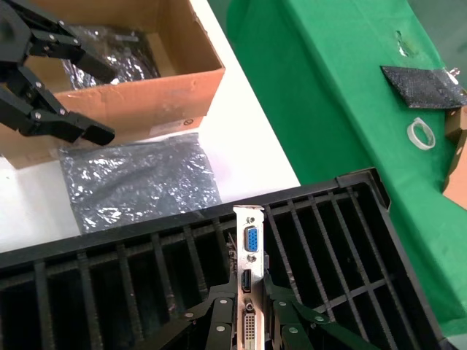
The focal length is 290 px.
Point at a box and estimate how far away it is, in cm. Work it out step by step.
Position in the image: (456, 117)
Edge pixels: (456, 109), (456, 144)
Apparent size = 144 - 109 = 35 px
True size: about 11.0 cm
Depth = focal length * true size / apparent size = 290 * 11.0 / 35 = 91.1 cm
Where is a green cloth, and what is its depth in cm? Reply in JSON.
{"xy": [311, 55], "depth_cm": 82.1}
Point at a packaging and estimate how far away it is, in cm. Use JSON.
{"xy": [456, 180], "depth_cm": 78.2}
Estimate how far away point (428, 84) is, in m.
0.91
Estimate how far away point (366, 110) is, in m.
0.79
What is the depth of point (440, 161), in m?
0.82
